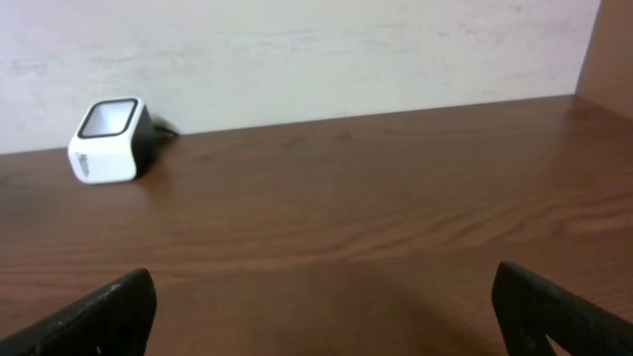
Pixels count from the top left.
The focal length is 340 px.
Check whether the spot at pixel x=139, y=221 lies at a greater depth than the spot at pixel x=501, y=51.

no

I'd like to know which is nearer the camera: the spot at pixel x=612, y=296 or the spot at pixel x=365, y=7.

the spot at pixel x=612, y=296

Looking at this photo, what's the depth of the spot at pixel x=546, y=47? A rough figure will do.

58 cm

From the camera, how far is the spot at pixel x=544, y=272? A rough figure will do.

29 cm

